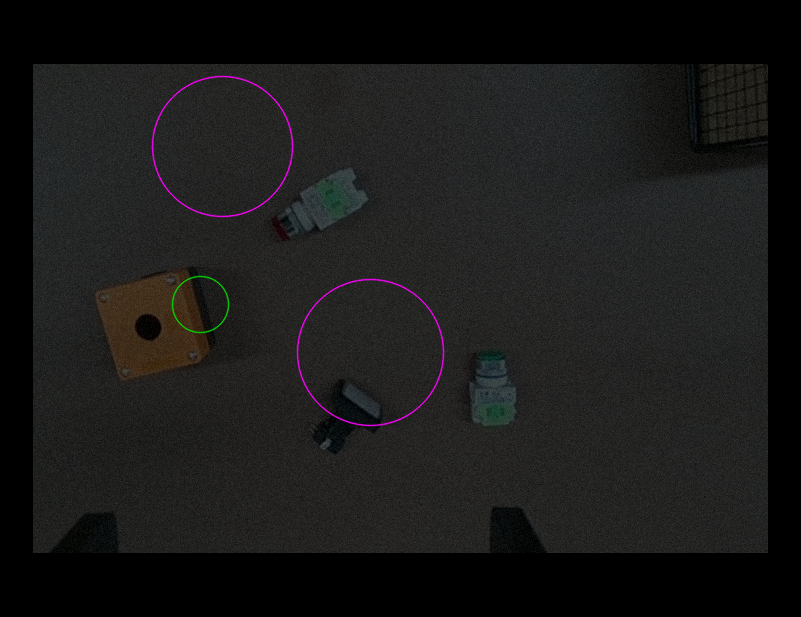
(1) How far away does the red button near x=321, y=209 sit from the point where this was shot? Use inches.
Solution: 21.2 in
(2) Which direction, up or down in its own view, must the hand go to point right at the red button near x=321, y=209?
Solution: up
